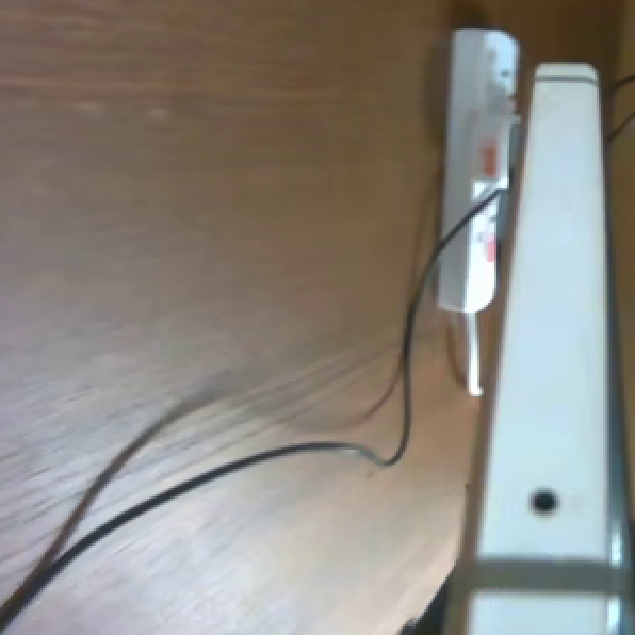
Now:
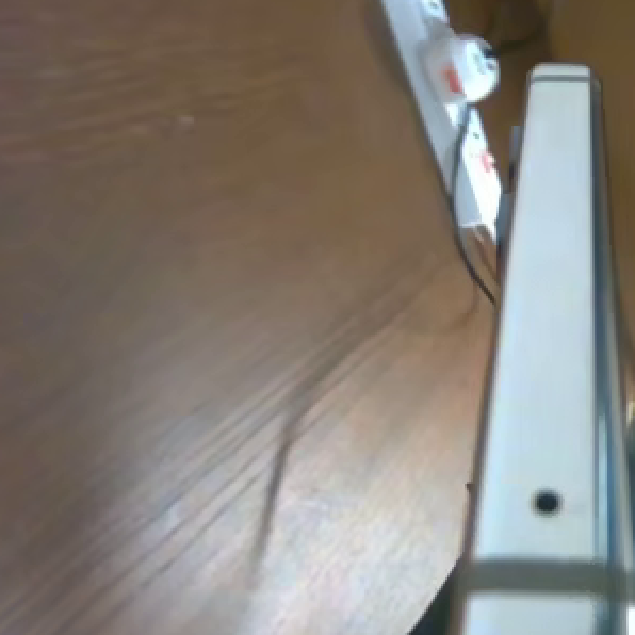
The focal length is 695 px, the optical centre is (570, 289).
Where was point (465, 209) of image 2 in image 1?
[449, 289]
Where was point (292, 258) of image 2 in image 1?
[221, 299]
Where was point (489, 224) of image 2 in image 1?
[470, 314]
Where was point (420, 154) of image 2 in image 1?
[426, 219]
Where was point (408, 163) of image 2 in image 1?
[407, 224]
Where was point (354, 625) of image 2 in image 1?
out of view
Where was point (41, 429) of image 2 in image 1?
out of view
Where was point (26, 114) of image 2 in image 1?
out of view
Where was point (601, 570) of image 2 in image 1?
on the gripper
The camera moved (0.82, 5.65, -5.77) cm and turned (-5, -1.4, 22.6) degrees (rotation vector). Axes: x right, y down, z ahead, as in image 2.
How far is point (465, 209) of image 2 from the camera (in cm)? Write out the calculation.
In image 1: (449, 289)
Lens distortion: small
Corrected for the turn = (449, 289) rotated by (5, 1.4, -22.6) degrees = (463, 273)
Disparity in y = 273 - 209 = 64 px
Pixels from centre = 273 - 289 = -16 px
Depth = (focal length × move down - pixels from centre × move ahead) / disparity = (695 × 5.65 - (-16) × (-5.77)) / 64 = (3926.75 - 92.32) / 64 = 3834.43 / 64 = 59.9 cm
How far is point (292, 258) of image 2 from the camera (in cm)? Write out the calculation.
In image 1: (221, 299)
Lens distortion: small
Corrected for the turn = (221, 299) rotated by (5, 1.4, -22.6) degrees = (262, 368)
Disparity in y = 368 - 258 = 110 px
Pixels from centre = 368 - 289 = 79 px
Depth = (focal length × move down - pixels from centre × move ahead) / disparity = (695 × 5.65 - 79 × (-5.77)) / 110 = (3926.75 - (-455.83)) / 110 = 4382.58 / 110 = 39.8 cm
